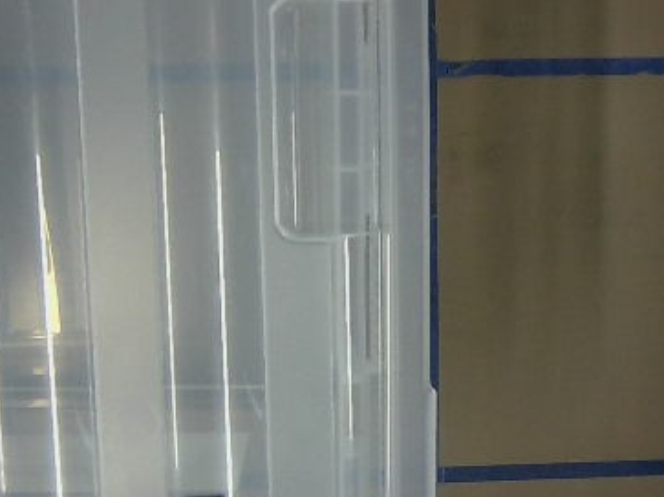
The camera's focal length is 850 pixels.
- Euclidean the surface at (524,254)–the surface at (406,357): 19 cm.
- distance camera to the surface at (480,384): 50 cm.
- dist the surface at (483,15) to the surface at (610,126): 10 cm.
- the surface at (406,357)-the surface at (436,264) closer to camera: The surface at (406,357).
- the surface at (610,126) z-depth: 47 cm.
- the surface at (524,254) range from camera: 48 cm.
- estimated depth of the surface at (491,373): 50 cm.
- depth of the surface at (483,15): 46 cm.
